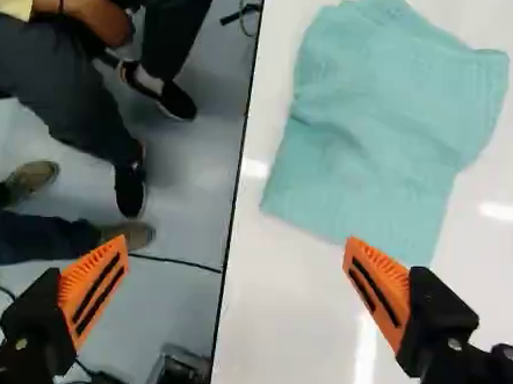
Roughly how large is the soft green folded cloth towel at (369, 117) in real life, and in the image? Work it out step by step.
Physical size ≈ 17.4 cm
Edges: (293, 83), (470, 163)
Size in the image = sqrt((470 - 293)^2 + (163 - 83)^2) = 194 px
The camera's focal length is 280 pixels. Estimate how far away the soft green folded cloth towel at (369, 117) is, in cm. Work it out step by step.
Depth = focal length * physical size / size in the image = 280 * 17.4 / 194 = 25.1 cm
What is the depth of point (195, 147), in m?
1.053
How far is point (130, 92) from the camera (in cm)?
107.7
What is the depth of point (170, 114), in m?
1.009
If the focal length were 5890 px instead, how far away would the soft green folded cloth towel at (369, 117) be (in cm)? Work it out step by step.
Depth = focal length * physical size / size in the image = 5890 * 17.4 / 194 = 528.3 cm
